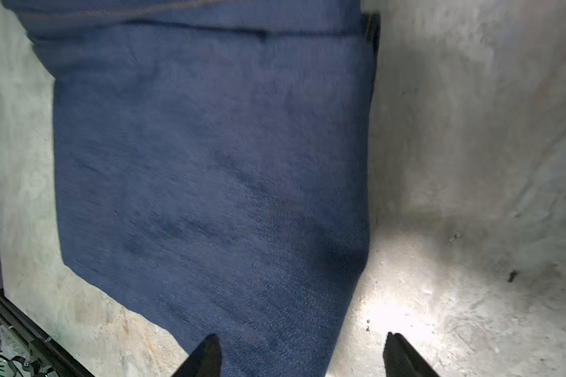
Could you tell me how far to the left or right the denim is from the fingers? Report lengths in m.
left 0.046 meters
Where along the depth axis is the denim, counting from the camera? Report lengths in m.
0.136 meters
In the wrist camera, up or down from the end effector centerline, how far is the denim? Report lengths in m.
up 0.075 meters
